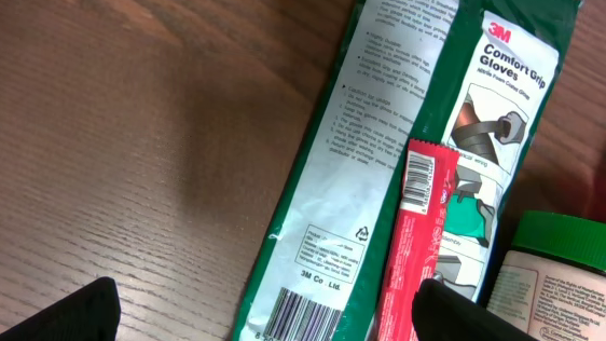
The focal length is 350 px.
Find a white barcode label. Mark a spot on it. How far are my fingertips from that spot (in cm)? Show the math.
Where the fingertips would meet: pixel (260, 298), depth ≈ 9.5 cm
White barcode label: pixel (419, 162), depth ≈ 19.5 cm
Forward = object depth - fingertip depth = 19.5 - 9.5 = 10.0 cm
Right of the fingertips ≈ 8.8 cm
Down from the fingertips ≈ -4.0 cm
Total distance = √(forward² + right² + down²) = √(10.0² + 8.8² + (-4.0)²) = 13.9 cm
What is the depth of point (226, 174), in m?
0.198
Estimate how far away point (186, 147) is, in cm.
19.4
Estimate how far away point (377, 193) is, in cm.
19.3
